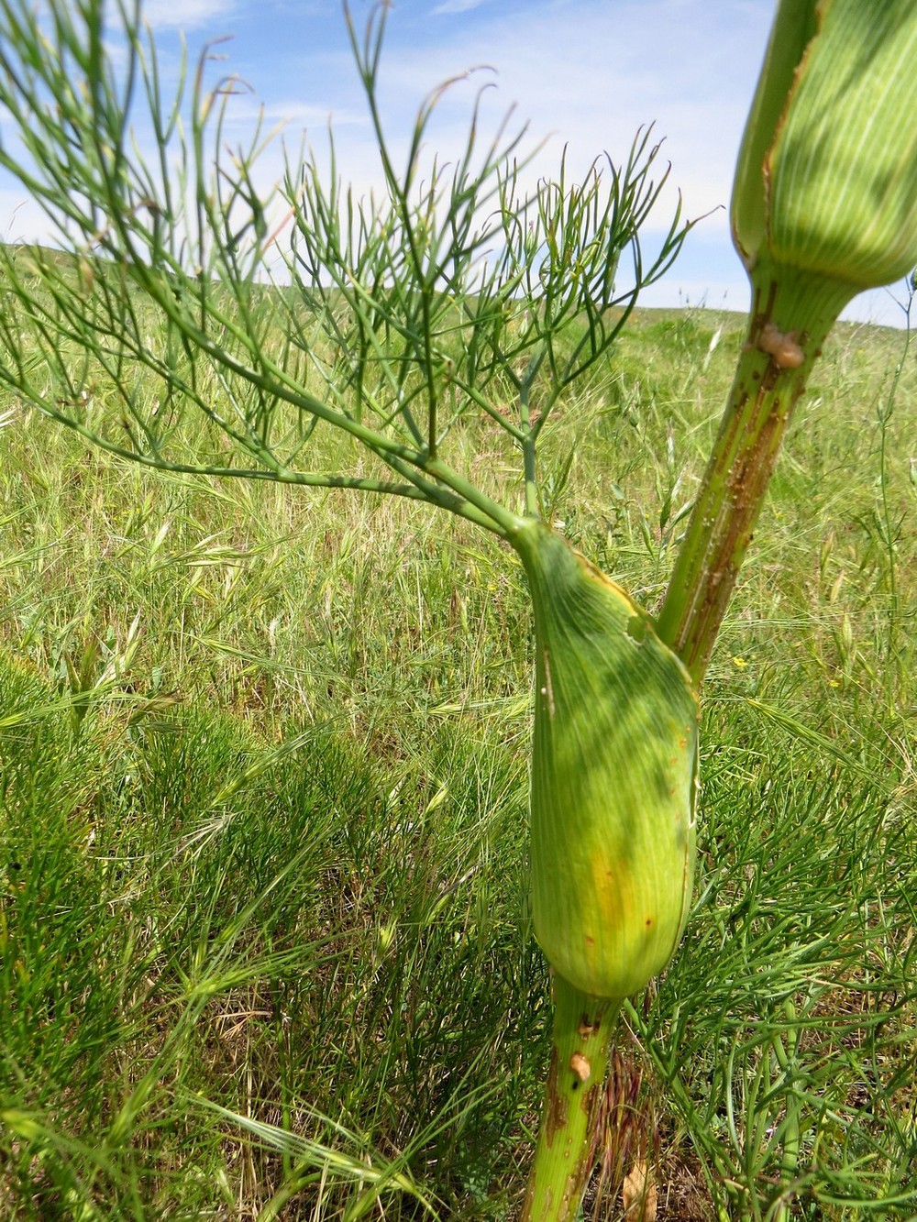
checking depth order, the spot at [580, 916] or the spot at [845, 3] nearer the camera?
the spot at [845, 3]
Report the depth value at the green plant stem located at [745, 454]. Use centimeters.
approx. 26.0 centimeters
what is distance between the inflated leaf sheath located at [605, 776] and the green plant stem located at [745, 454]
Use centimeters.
approx. 7.4 centimeters
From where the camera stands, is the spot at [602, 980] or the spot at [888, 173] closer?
the spot at [888, 173]
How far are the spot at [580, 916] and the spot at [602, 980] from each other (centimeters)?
approx. 1.6 centimeters
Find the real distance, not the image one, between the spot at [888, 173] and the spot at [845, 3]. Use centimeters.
approx. 3.2 centimeters
